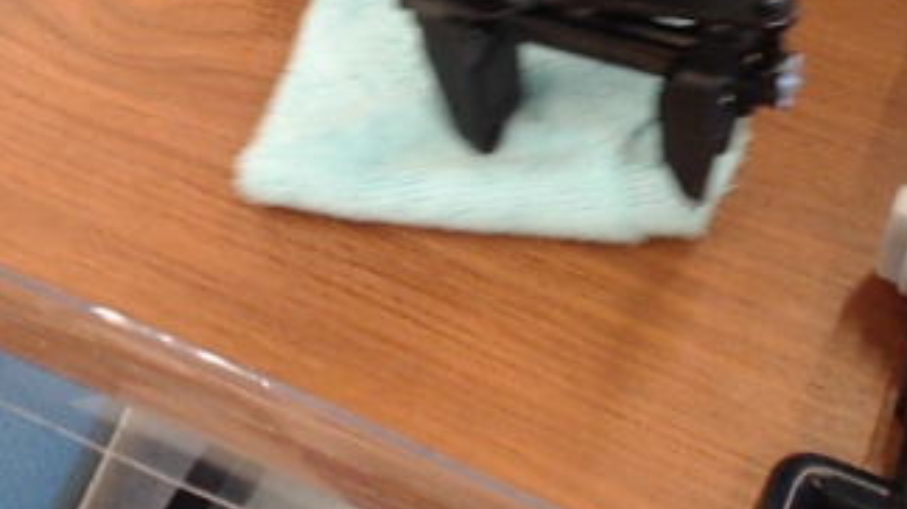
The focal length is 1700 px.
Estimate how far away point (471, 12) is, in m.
0.414
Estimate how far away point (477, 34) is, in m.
0.415
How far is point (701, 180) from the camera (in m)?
0.408
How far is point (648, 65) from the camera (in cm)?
40.2
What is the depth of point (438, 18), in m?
0.412
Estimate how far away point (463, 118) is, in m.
0.437
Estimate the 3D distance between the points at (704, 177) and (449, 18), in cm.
7.2
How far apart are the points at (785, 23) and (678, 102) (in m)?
0.033
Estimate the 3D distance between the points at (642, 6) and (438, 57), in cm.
6.1
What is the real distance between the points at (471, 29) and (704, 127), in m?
0.061
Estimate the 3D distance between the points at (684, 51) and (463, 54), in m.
0.055
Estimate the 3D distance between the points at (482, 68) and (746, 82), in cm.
7.1
